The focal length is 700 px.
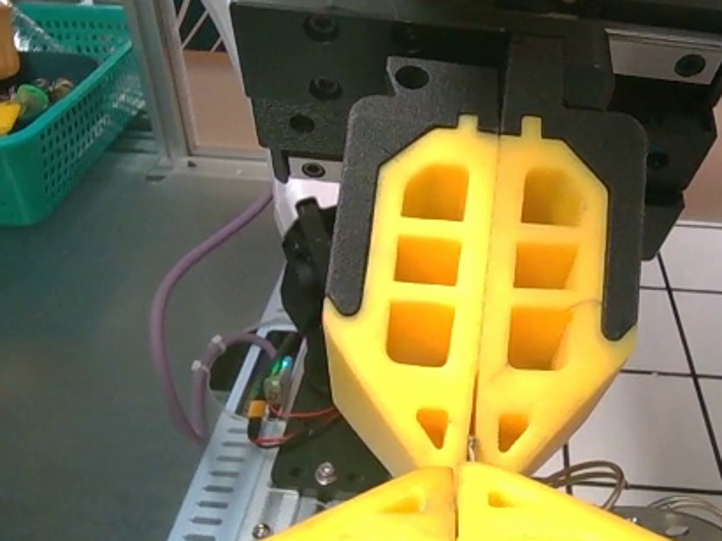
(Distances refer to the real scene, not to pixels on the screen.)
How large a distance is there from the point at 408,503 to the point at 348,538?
1.1cm

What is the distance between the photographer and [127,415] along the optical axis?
1.611 feet

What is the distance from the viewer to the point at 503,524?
2.86 inches

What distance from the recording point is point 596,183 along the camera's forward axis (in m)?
0.113

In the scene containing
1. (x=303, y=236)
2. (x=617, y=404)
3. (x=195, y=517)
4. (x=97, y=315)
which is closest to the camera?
(x=303, y=236)

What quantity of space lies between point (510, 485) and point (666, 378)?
1.509 feet

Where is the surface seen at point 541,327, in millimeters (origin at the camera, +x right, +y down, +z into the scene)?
(30, 9, 112)

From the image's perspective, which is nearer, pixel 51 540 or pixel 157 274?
pixel 51 540

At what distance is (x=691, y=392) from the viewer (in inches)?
18.79

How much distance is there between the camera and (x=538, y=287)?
0.387ft

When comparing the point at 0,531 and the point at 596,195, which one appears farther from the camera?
the point at 0,531

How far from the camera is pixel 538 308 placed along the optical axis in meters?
0.109

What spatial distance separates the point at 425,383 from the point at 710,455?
1.339 feet

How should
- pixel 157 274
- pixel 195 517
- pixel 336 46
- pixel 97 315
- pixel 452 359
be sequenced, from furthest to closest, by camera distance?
pixel 157 274 > pixel 97 315 > pixel 195 517 > pixel 336 46 > pixel 452 359

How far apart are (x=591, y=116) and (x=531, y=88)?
0.45 inches

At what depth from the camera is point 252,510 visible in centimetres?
42.7

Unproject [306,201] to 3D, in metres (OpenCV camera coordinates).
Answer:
(-0.031, -0.040, 0.408)

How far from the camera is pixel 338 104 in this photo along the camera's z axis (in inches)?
5.70

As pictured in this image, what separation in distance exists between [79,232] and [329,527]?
645mm

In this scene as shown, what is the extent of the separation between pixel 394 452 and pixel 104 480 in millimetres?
390

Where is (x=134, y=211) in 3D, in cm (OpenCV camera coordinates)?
(-21.4, -5.7, 68.9)

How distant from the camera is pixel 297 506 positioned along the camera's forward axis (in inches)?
16.72

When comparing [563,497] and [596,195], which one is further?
[596,195]
